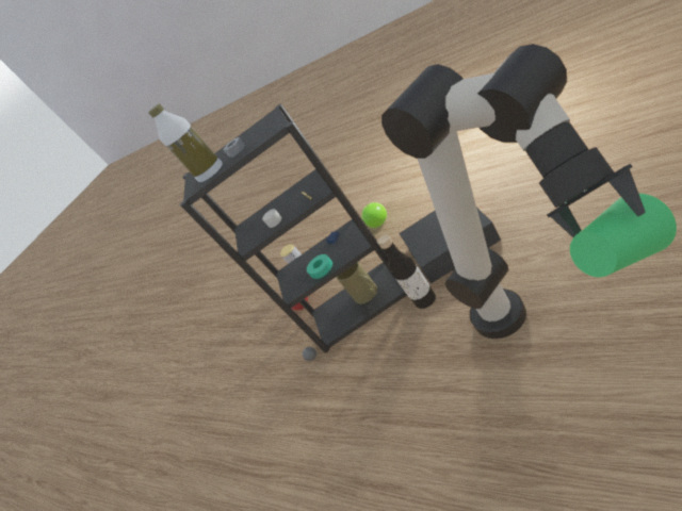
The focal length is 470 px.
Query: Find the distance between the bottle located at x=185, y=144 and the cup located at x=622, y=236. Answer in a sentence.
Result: The distance is about 793mm.
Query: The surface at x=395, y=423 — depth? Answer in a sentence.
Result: The camera is 1014mm from the surface at x=395, y=423.
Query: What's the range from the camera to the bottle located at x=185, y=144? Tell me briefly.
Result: 961mm from the camera.
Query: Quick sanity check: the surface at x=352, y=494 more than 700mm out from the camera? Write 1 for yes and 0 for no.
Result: 1
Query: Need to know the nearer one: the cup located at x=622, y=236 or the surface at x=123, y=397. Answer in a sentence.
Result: The cup located at x=622, y=236 is closest.
